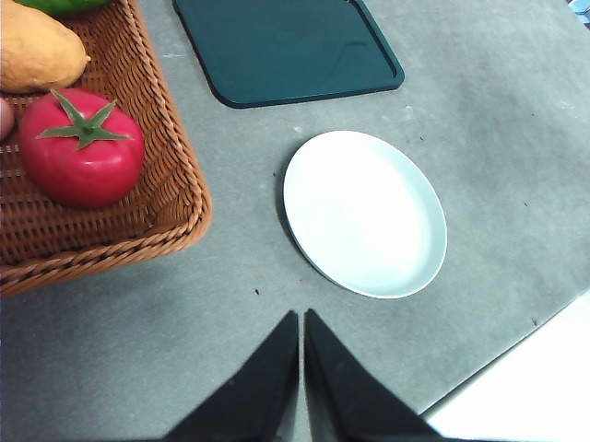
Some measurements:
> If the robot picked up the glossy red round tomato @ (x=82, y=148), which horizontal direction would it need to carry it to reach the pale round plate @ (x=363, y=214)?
right
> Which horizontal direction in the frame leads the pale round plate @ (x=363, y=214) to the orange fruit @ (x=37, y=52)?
left
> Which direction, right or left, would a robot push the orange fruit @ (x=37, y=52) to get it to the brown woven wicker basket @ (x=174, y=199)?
right
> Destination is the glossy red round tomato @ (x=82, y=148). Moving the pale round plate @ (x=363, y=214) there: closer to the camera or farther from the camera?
closer
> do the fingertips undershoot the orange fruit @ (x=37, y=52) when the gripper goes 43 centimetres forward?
no
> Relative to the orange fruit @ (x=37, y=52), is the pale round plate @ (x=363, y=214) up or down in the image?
down
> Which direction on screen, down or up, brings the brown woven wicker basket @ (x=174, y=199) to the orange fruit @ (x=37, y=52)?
up
